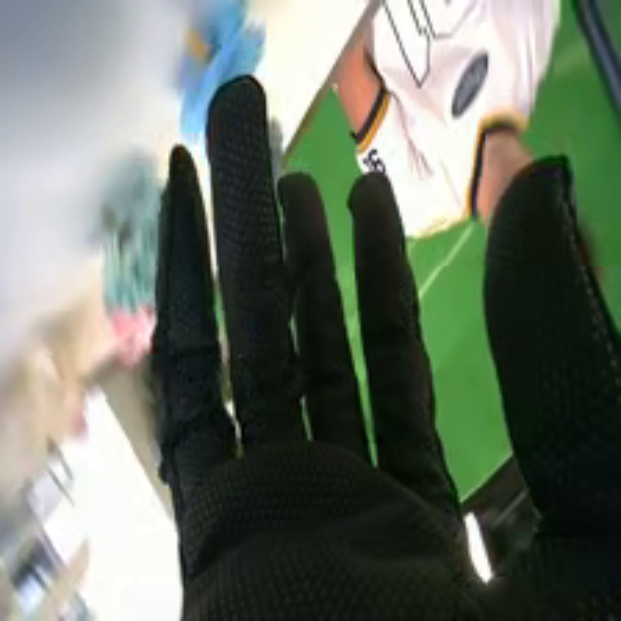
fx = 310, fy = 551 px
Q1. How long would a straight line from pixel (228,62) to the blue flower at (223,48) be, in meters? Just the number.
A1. 0.004

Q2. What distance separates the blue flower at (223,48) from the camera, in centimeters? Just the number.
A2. 14.1

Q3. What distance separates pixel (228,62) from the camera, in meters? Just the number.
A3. 0.141

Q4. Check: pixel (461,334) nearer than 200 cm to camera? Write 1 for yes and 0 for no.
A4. 1

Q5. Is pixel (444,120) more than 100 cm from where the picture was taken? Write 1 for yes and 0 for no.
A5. 0

